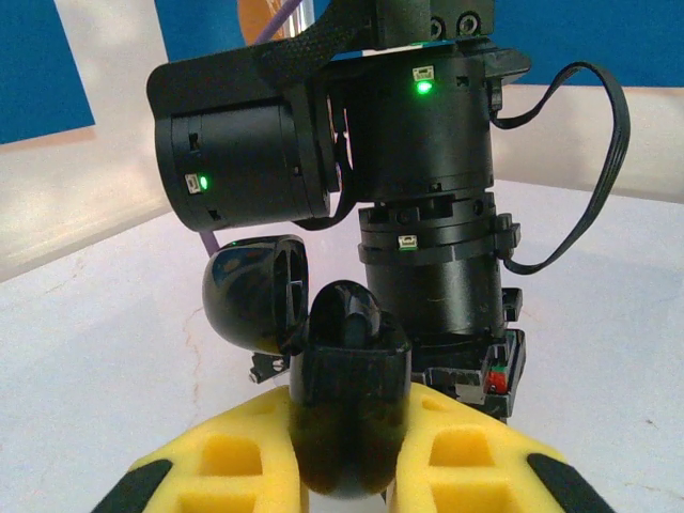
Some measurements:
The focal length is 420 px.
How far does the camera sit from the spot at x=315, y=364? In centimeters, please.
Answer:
6.5 centimeters.
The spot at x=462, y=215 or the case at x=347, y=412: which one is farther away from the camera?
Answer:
The spot at x=462, y=215.
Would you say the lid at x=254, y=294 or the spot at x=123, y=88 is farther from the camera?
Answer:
The spot at x=123, y=88.
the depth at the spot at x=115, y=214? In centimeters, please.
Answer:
55.9 centimeters.
